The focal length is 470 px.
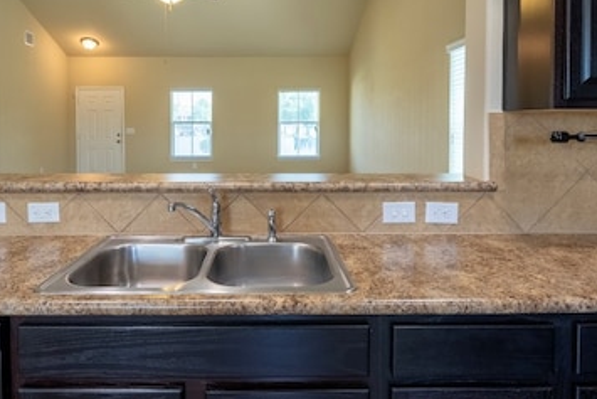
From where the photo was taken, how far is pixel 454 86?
3.71 metres

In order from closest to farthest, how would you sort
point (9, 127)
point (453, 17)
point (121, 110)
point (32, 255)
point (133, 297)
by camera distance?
point (133, 297) < point (32, 255) < point (453, 17) < point (9, 127) < point (121, 110)

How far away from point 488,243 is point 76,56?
8.73m

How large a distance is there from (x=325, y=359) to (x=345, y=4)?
22.0ft

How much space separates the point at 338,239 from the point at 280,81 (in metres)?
7.53

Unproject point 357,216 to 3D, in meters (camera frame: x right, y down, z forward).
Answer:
(0.22, 0.05, 1.84)

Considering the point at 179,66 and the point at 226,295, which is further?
the point at 179,66

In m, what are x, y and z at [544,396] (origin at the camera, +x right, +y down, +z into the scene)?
(0.60, 0.48, 1.29)

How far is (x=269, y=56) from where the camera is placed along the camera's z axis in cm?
873

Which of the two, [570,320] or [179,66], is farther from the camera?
[179,66]

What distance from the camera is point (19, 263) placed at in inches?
56.3

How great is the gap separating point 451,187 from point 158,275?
1145 millimetres

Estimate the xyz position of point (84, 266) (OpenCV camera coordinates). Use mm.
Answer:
(-678, 207, 1476)

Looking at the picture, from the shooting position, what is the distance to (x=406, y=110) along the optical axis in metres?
5.12

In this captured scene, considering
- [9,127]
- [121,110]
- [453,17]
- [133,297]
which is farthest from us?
[121,110]

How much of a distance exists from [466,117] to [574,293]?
0.92 meters

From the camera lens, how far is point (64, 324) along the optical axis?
3.84 ft

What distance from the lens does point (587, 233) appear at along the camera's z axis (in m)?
1.93

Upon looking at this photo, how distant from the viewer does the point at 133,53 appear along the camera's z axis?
836 cm

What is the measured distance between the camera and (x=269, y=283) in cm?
173

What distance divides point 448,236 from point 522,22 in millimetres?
822

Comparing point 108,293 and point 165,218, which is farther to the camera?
point 165,218

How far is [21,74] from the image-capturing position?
6659 mm
